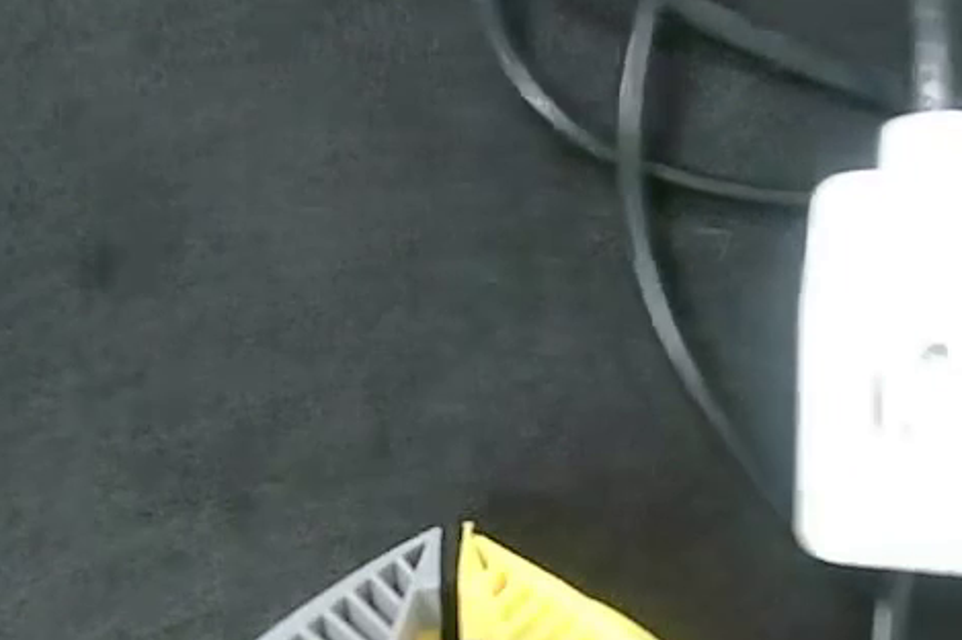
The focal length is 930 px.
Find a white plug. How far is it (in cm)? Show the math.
Pixel: (938, 444)
Edge pixels: (938, 570), (943, 110)
Size in pixels = sqrt((943 - 938)^2 + (570 - 110)^2) = 460 px
Physical size: about 6.0 cm
Depth = focal length * physical size / size in pixels = 930 * 6.0 / 460 = 12.1 cm
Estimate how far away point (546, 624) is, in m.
0.106
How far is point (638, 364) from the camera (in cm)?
13.2
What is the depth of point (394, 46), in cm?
13.6
